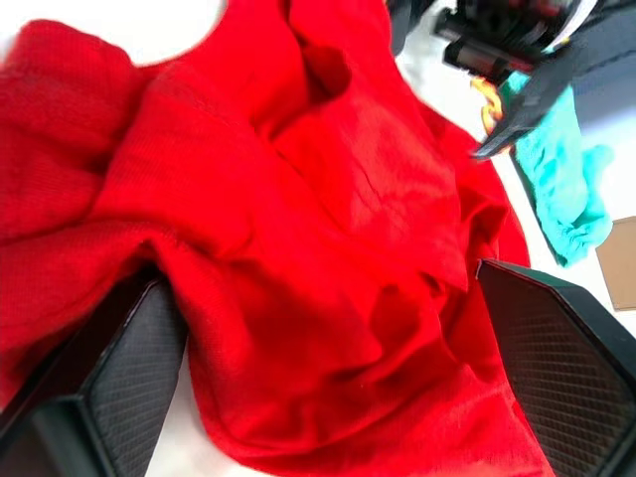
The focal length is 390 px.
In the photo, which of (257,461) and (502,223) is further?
(502,223)

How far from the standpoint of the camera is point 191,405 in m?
0.088

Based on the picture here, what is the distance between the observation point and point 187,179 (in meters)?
0.081

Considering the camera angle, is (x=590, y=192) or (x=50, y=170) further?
(x=590, y=192)

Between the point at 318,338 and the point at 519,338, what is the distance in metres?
0.051

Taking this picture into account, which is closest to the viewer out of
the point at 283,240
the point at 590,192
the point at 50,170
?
the point at 50,170

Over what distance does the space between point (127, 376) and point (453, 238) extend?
0.141 m

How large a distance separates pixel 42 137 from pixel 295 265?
64mm

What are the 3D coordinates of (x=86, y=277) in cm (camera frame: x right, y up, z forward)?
(-3.9, -0.7, 6.5)

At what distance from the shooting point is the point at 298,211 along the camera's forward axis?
122 millimetres

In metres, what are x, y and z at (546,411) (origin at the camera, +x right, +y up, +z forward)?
(0.043, -0.033, 0.073)

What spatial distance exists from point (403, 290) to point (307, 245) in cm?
4.8

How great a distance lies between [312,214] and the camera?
12.5cm

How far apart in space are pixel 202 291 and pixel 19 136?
0.045 metres

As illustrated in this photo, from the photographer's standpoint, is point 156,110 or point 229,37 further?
point 229,37

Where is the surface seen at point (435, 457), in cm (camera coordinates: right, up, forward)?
(3.3, -6.2, 10.8)

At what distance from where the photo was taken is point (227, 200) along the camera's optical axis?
8.9 centimetres

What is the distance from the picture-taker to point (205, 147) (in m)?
0.087

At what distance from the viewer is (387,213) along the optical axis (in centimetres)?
14.0

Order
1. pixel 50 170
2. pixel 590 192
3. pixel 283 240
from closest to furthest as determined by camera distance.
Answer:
1. pixel 50 170
2. pixel 283 240
3. pixel 590 192

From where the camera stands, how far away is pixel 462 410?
11.6 cm

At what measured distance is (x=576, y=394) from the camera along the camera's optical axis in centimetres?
6.4

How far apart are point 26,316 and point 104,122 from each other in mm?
45
